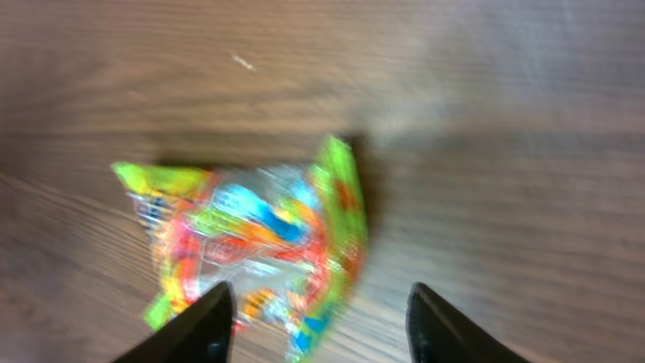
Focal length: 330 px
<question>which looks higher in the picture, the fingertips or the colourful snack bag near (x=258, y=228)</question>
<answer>In the picture, the colourful snack bag near (x=258, y=228) appears higher than the fingertips.</answer>
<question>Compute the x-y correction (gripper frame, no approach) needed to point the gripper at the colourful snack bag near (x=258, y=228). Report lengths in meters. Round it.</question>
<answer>You'd move 0.03 meters left and 0.02 meters down.</answer>
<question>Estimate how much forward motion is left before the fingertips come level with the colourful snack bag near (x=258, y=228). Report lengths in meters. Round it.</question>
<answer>Estimated 0.07 meters.</answer>
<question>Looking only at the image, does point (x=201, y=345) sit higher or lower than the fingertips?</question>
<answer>In the image, point (x=201, y=345) appears lower than the fingertips.</answer>
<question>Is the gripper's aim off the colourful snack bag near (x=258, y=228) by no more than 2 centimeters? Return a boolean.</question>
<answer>False</answer>
